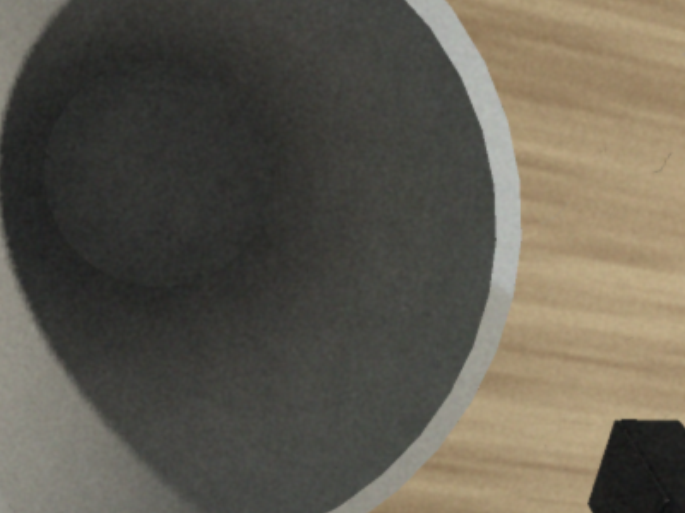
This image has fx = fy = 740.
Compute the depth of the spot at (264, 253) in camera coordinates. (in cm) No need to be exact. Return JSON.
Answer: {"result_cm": 15}
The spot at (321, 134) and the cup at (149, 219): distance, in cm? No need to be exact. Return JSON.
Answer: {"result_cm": 5}
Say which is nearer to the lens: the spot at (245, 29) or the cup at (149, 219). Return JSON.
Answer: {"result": "spot at (245, 29)"}
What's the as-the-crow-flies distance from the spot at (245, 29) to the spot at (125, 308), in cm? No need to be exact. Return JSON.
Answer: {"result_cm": 6}
